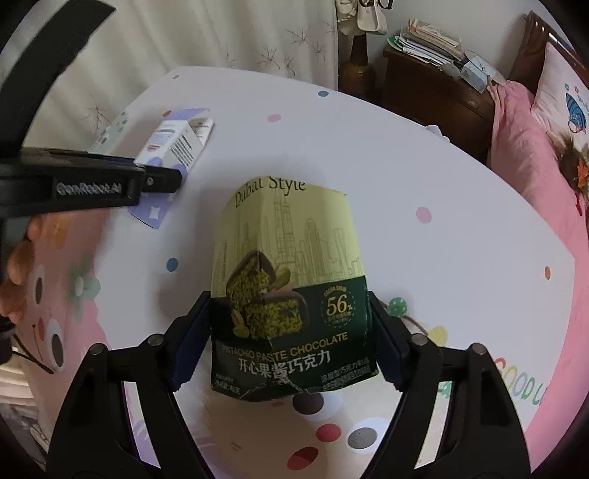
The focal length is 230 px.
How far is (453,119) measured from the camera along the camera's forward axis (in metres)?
0.735

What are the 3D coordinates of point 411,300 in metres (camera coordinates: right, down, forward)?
(0.085, 0.047, 0.135)

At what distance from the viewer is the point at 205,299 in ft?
0.342

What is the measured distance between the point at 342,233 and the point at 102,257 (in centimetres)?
25.5

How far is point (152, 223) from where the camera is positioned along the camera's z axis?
18.2 cm

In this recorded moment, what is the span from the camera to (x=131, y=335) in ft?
0.489

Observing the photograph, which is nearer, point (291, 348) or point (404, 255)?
point (291, 348)

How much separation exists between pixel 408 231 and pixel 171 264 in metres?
0.194

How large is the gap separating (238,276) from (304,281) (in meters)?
0.027

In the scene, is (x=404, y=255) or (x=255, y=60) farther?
(x=255, y=60)

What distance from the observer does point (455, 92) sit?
0.614 meters

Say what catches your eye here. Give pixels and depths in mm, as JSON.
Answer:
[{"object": "torn chocolate box", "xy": [291, 280], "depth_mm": 84}]

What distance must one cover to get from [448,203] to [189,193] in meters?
0.236

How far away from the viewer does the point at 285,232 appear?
0.090 m

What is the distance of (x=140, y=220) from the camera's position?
18.3cm

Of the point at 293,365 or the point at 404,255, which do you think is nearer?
the point at 293,365

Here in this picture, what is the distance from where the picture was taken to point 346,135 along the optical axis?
189 millimetres

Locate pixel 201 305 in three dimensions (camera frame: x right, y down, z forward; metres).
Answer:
(-0.044, 0.035, 0.099)
